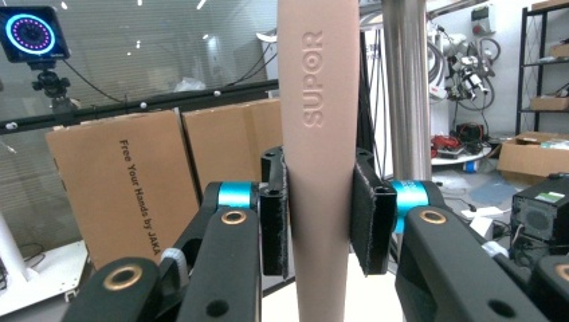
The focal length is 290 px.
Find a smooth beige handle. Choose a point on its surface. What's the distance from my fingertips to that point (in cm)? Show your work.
Where the fingertips would meet: pixel (308, 177), depth ≈ 11.2 cm
Smooth beige handle: pixel (318, 27), depth ≈ 7.6 cm
Forward = object depth − fingertip depth = 7.6 − 11.2 = -3.6 cm
Right of the fingertips ≈ 0.0 cm
Down from the fingertips ≈ -4.1 cm
Total distance = √(forward² + right² + down²) = √((-3.6)² + 0.0² + (-4.1)²) = 5.5 cm
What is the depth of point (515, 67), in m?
2.548
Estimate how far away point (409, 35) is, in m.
0.128
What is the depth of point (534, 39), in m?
2.400
